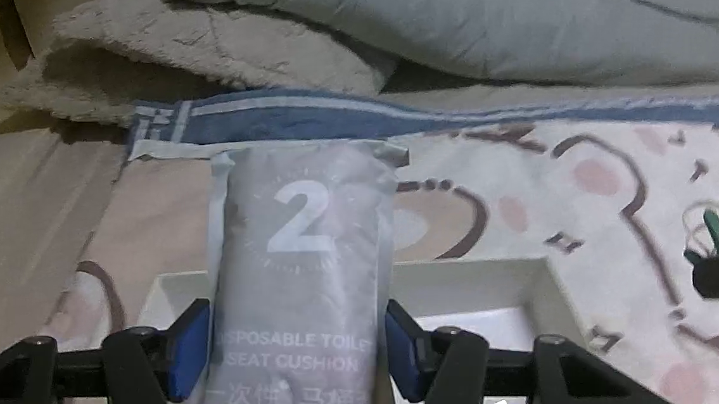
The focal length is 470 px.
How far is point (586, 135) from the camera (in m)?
0.423
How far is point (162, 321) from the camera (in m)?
0.309
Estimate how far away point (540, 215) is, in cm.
38.3
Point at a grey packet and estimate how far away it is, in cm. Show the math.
Position in the image: (301, 213)
Endpoints: (216, 290), (385, 304)
Size in pixels = √((385 - 216)² + (304 - 290)²) = 170 px
Physical size ≈ 5.3 cm
Distance from the camera = focal length · physical size / size in pixels = 470 · 5.3 / 170 = 14.7 cm
